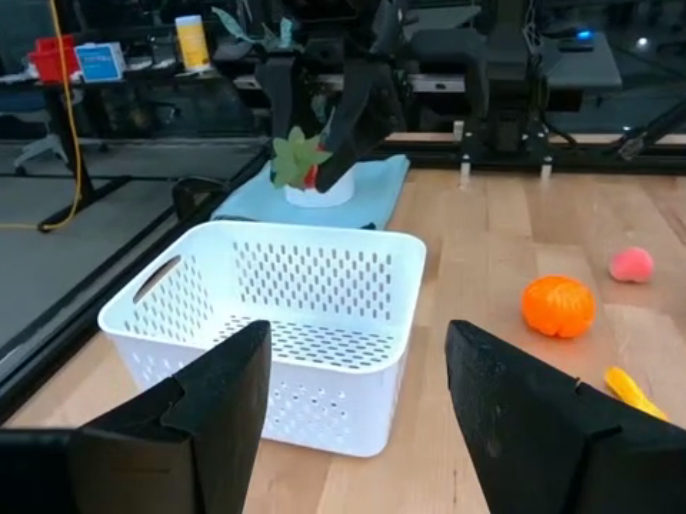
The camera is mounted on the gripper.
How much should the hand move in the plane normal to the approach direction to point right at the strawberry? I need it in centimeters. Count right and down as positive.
(-2.4, -1.8)
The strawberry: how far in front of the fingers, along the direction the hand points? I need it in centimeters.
18.9
